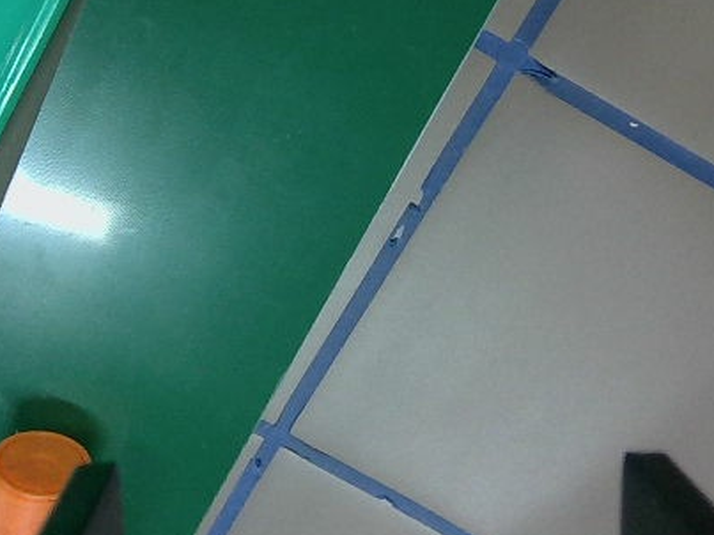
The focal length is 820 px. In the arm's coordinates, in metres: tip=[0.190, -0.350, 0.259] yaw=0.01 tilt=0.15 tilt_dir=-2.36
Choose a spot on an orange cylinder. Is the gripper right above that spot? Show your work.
Orange cylinder: pixel (31, 463)
Spot straight below the gripper: (383, 216)
Gap right in the image ≈ -0.163 m
Gap up in the image ≈ -0.116 m
Image right, in the arm's axes = (cos(yaw), sin(yaw)) = (cos(0.01), sin(0.01)) = (1.000, 0.010)
Image up, in the arm's axes = (-sin(yaw), cos(yaw)) = (-0.010, 1.000)
Move = gap right × image right + gap up × image up = -0.163 × (1.000, 0.010) + (-0.116) × (-0.010, 1.000) = (-0.162, -0.118) m
New position = tip + move = (0.190, -0.350) + (-0.162, -0.118) = (0.028, -0.468) m
Distance to move = √((-0.162)² + (-0.118)²) = 0.200 m
Lined up (within 0.02 m)? 0.200 ≥ 0.02, so no
